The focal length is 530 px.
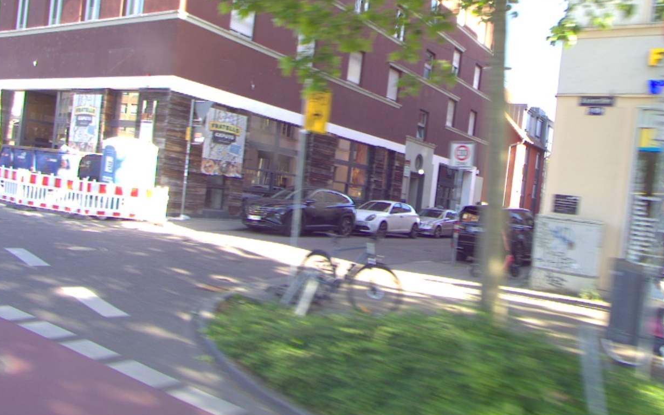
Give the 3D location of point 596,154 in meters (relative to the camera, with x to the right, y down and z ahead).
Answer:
(5.07, -0.97, 9.78)

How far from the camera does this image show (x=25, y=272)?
25.3 ft

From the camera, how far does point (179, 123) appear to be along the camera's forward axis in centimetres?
1776

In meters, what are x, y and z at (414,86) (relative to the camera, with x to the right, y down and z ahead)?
(1.17, -1.64, 7.45)

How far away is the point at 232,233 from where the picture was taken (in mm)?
17349

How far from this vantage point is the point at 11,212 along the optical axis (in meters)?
16.1

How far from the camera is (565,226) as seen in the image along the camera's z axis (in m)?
9.67

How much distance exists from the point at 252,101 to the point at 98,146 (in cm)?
549

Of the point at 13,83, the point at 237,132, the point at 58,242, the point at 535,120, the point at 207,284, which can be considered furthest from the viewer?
the point at 535,120

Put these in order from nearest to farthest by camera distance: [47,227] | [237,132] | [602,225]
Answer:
[602,225] < [47,227] < [237,132]

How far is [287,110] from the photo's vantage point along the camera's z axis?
2161 cm

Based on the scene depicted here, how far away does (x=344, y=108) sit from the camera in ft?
80.6

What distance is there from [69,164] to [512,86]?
15634 mm

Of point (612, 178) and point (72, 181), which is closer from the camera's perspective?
point (612, 178)

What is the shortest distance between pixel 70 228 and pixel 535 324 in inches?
474

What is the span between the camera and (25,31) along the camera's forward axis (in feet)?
78.1

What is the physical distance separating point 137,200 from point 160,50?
499 centimetres

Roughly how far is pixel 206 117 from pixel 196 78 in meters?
1.24

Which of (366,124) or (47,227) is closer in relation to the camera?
(47,227)

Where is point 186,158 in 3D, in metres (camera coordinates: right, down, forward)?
(-4.66, -1.53, 17.97)

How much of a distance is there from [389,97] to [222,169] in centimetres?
1177

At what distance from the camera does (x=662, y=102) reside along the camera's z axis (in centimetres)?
419

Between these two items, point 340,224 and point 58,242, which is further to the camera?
point 340,224
